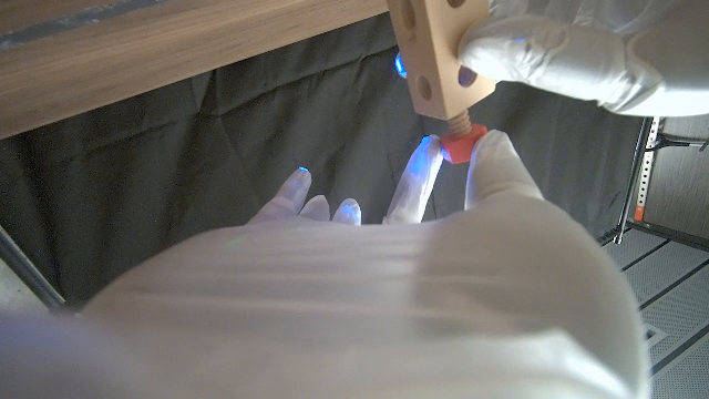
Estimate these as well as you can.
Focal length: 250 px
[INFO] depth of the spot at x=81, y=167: 15.2in.
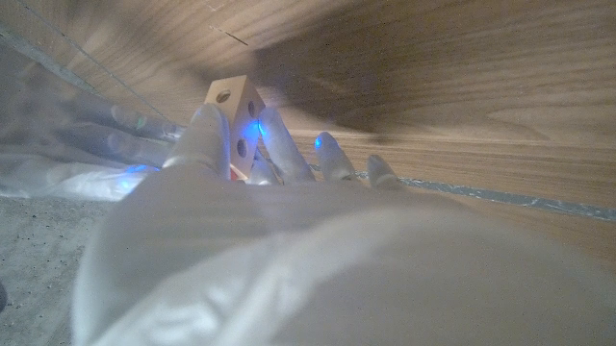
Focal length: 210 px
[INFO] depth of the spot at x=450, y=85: 5.2in.
